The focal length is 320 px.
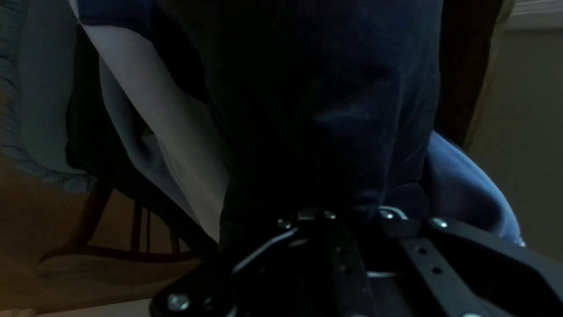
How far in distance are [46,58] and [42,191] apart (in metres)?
0.658

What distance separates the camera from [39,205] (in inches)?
43.28

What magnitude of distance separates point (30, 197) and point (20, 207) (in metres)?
0.053

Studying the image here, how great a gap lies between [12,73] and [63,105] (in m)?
0.102

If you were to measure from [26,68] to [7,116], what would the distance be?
107 mm

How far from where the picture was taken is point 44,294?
123.0 centimetres

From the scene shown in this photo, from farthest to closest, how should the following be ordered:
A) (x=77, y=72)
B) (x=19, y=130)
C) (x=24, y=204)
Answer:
(x=24, y=204)
(x=19, y=130)
(x=77, y=72)

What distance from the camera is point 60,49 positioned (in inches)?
23.90

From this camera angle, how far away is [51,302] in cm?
123.8

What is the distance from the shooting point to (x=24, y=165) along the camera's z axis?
66.6 cm

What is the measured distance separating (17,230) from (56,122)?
73.8cm

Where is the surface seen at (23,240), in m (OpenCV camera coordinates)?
(-0.918, 0.283, 1.140)

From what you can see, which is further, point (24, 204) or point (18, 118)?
point (24, 204)

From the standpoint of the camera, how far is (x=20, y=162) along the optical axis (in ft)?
2.176

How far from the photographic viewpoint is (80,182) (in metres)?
0.697

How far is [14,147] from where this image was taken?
650 mm

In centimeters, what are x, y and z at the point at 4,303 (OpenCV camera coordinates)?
(-105.8, 54.1, 122.2)

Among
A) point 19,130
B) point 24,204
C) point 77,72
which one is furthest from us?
point 24,204

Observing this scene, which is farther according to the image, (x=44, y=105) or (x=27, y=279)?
(x=27, y=279)

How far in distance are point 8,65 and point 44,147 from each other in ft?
0.538

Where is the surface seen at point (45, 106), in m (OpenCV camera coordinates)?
(-0.472, -0.107, 0.640)

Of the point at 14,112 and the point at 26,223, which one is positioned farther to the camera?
the point at 26,223

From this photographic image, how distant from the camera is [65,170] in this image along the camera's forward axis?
0.678 metres
